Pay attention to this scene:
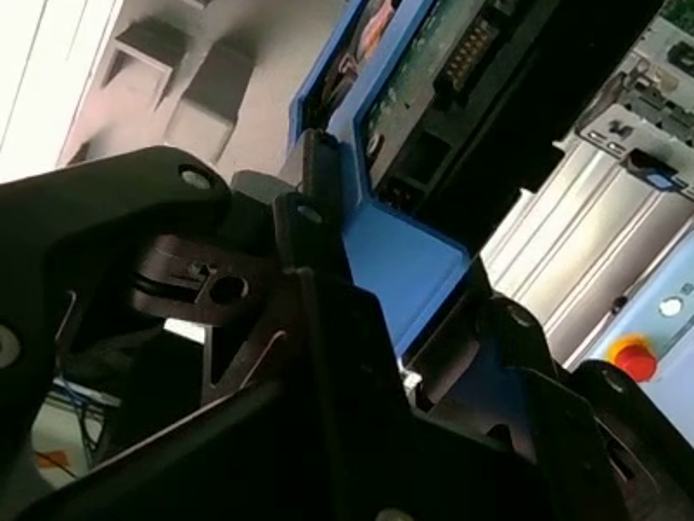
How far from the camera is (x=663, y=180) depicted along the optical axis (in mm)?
350

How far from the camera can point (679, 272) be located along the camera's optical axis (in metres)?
0.496

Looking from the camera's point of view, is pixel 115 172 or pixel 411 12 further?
pixel 411 12

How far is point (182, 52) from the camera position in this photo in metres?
0.430

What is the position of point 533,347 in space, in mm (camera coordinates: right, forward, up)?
(33, 124, -16)

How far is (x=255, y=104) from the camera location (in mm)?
457

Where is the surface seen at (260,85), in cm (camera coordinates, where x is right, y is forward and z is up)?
(-5.8, 45.2, 11.6)

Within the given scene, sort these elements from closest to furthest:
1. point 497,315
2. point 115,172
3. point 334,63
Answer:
point 115,172
point 497,315
point 334,63

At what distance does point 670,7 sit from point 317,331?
42.9cm

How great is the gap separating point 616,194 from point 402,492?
1.599 ft

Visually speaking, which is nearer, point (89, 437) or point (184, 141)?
point (184, 141)

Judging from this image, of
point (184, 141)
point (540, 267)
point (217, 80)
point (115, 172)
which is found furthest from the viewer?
point (540, 267)

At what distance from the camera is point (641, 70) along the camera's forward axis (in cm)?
33.8

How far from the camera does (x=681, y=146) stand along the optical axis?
0.348 meters

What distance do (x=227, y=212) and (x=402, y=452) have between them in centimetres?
5.3

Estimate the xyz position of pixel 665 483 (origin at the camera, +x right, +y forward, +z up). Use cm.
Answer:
(4.9, 10.7, -3.5)

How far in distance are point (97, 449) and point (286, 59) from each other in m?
1.223

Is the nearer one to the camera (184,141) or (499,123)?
(499,123)

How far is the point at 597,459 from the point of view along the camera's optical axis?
0.094 metres

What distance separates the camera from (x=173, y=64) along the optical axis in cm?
41.2

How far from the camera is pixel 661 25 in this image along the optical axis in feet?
0.917

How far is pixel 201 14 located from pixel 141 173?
1.182ft
